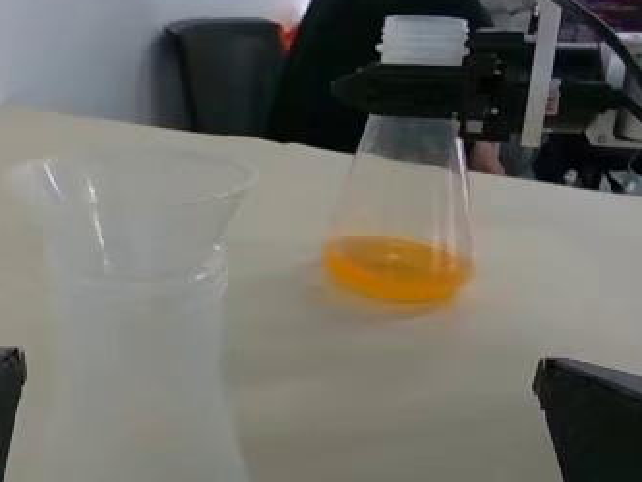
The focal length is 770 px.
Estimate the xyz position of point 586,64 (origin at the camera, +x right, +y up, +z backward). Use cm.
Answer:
(12.1, 8.0, -38.0)

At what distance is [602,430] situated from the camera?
0.289ft

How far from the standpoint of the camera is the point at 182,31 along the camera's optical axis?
105.3cm

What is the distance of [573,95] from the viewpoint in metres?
0.37

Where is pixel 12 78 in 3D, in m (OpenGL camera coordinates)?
(-0.337, 0.179, -0.822)

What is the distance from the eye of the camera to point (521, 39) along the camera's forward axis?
37.3cm

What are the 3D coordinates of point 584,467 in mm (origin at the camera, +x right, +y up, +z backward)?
(31, -27, -92)

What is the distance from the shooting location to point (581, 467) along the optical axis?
93mm

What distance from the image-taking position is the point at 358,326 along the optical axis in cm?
42.0

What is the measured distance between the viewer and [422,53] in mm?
380

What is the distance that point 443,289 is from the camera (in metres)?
0.43

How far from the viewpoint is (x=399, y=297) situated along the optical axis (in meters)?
0.43
